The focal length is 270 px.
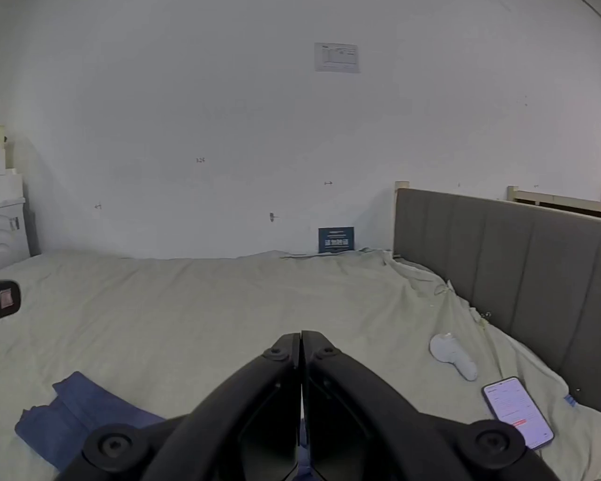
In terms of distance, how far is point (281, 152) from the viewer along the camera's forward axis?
1185 mm

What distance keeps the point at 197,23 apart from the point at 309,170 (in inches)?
39.03

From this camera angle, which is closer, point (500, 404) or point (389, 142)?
point (500, 404)

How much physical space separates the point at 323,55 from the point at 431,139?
69.1cm

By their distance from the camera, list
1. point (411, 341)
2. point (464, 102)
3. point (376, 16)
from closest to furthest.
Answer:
1. point (411, 341)
2. point (376, 16)
3. point (464, 102)

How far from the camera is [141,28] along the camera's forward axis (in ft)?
3.17

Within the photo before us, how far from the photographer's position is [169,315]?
659 millimetres

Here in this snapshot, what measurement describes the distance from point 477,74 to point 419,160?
68.7 cm

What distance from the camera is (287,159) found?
1.19 metres

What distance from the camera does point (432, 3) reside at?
0.99m

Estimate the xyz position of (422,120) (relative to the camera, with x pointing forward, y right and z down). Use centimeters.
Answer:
(117.2, 62.4, -60.2)

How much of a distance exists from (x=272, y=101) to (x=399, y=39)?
765mm

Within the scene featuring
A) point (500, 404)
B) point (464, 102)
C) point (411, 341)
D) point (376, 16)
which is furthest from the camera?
point (464, 102)

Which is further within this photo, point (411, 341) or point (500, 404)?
point (411, 341)

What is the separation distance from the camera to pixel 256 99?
1121 millimetres

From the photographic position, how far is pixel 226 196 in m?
1.21

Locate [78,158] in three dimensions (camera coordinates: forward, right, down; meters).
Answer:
(1.113, -1.257, -0.429)

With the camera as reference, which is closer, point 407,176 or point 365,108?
point 365,108

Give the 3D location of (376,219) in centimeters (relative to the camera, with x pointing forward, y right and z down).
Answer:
(127.6, 37.5, -10.2)

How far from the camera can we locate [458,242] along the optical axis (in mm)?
665

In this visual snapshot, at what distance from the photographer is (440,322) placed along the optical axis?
55.9cm

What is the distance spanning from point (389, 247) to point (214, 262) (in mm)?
849

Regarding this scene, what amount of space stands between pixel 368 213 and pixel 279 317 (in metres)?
0.79
